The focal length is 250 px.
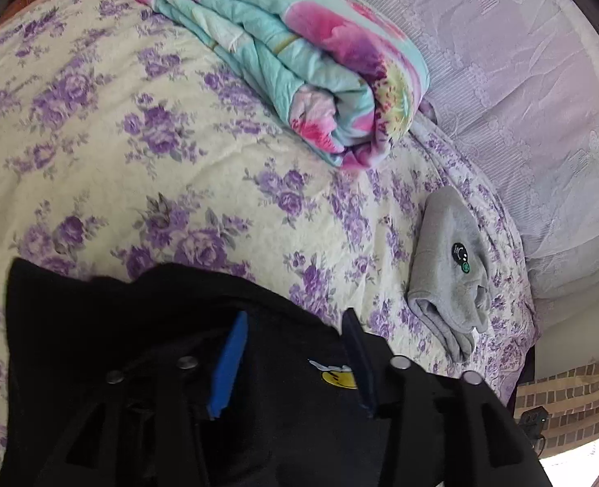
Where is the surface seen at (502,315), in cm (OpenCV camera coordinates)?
(56.5, 19.1, 50.6)

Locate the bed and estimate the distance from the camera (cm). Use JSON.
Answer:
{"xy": [103, 156], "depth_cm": 10.6}

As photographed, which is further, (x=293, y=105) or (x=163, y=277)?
(x=293, y=105)

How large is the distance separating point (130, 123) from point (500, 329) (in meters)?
0.85

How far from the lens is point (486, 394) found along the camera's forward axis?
0.05m

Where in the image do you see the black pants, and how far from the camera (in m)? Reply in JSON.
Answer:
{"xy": [140, 311], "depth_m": 0.096}

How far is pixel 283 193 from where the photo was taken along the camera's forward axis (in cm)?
17.9

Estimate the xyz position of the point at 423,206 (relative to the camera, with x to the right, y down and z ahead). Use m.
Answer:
(0.206, -0.063, 0.380)

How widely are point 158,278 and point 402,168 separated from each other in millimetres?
377

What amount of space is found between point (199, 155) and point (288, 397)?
6.45 inches

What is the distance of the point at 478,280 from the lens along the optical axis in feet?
1.07

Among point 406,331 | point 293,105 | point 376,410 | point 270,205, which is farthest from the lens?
point 406,331

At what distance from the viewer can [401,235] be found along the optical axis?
303 millimetres

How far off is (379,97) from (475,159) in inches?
19.17

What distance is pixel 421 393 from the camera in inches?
2.32

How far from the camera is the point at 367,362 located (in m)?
0.08

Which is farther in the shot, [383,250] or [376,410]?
[383,250]

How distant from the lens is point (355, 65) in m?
0.17

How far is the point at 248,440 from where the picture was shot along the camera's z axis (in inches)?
3.94
